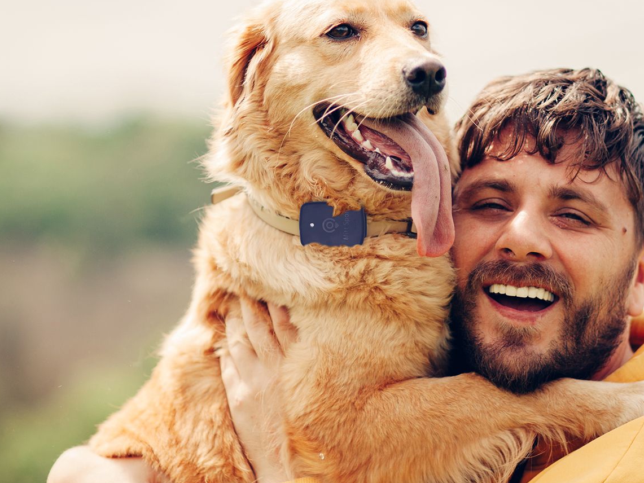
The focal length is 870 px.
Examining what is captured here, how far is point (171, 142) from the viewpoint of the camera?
50.3 ft

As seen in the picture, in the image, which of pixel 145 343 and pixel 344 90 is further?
pixel 145 343

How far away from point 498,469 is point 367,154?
0.94 m

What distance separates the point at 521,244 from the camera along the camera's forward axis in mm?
2157

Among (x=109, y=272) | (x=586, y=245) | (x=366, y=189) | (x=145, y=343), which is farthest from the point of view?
(x=109, y=272)

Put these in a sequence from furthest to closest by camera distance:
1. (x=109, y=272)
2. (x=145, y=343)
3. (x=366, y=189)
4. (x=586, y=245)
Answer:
(x=109, y=272) > (x=145, y=343) > (x=366, y=189) > (x=586, y=245)

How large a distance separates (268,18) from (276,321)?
1.01 meters

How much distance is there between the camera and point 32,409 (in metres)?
13.4

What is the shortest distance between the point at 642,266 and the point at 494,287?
475mm

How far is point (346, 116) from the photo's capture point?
2578mm

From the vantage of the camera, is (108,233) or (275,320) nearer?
(275,320)

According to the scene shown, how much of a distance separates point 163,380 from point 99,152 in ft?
45.1

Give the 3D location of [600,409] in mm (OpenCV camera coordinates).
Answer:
(691, 413, 2154)

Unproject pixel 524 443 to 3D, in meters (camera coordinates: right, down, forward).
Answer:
(0.51, 0.50, 2.19)

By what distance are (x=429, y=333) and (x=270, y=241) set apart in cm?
54

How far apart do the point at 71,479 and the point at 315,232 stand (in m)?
0.96

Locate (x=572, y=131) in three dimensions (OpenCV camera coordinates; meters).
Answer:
(0.66, -0.29, 2.23)

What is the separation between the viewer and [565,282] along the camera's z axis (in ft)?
7.05

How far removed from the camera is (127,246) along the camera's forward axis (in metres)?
15.3

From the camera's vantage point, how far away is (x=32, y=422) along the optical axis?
514 inches

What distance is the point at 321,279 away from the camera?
2.48 meters

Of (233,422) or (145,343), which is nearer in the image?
(233,422)

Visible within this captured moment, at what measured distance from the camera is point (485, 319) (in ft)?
7.62
